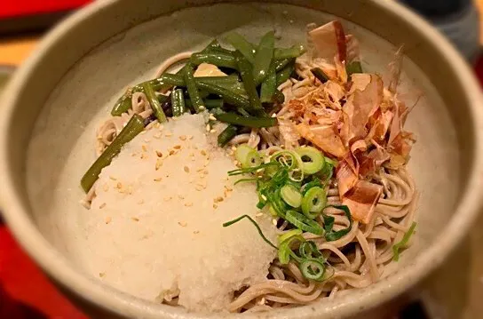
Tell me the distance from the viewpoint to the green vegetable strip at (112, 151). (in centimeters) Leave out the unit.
33.0
